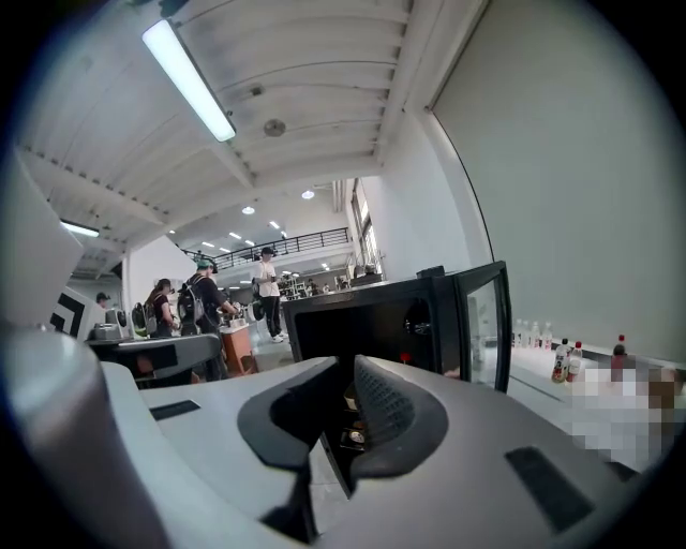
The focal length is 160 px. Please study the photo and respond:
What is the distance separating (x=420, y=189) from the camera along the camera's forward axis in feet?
5.041

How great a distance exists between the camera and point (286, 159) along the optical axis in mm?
2022

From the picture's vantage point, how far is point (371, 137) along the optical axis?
1.964 meters

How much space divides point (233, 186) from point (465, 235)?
318.0 cm

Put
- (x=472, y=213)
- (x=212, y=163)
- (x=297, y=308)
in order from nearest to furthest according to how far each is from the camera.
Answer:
(x=297, y=308) → (x=472, y=213) → (x=212, y=163)

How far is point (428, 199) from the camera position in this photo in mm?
1456

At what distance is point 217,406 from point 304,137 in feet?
8.466

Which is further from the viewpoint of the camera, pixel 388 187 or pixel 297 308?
pixel 388 187

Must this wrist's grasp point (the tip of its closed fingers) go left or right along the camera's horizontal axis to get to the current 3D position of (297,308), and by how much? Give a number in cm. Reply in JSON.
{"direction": "left", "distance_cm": 12.2}

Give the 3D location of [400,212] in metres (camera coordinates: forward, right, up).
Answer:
(2.177, 0.762, 0.916)

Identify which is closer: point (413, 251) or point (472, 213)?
point (472, 213)

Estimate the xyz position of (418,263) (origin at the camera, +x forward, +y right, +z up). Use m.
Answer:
(1.968, 0.910, 0.173)

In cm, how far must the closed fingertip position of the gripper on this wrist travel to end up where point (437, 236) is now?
167.4

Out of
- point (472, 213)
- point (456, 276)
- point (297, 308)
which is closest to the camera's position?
point (456, 276)

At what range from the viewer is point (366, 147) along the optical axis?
214.9 cm

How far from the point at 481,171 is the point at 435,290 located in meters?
1.472

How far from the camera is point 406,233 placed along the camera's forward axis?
2.138 metres

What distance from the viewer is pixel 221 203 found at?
7.006 ft

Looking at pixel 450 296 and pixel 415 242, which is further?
pixel 415 242

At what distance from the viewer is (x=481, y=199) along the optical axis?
104.6 centimetres

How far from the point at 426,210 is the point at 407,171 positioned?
588mm

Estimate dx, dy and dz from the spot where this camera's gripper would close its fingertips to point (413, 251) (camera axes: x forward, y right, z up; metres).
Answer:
(1.944, 0.882, 0.389)

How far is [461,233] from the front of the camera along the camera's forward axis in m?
1.119

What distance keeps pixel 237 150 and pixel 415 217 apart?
244.7cm

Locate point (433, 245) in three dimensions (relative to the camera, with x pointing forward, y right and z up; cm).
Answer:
(155.9, 89.9, 33.1)

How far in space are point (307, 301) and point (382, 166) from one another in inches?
109.41
